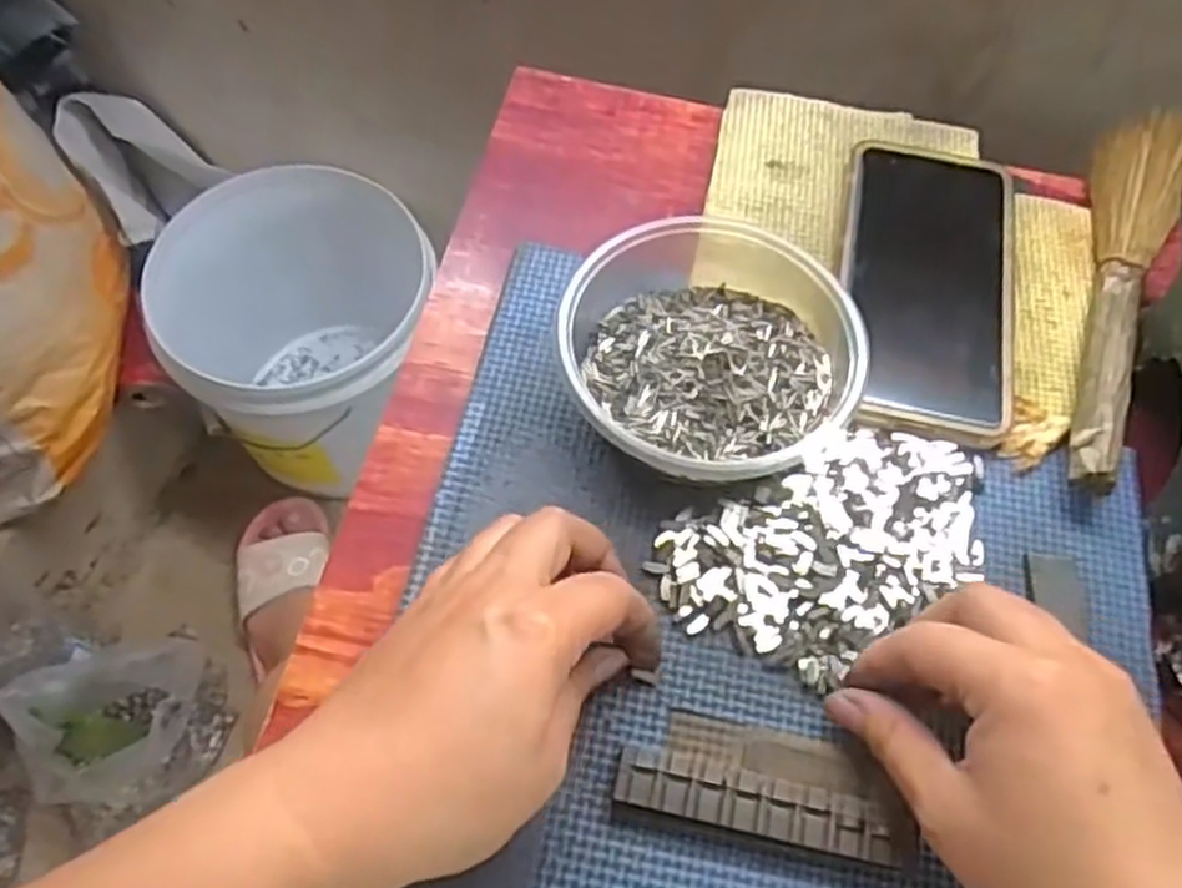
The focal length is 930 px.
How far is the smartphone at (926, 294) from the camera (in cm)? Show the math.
Opposite edges: (927, 152), (924, 431)
True span across the view ≈ 12.4 cm
Span in the image = √((927 − 924)² + (431 − 152)²) = 279 px
Depth = focal length × true span / span in the image = 930 × 12.4 / 279 = 41.3 cm
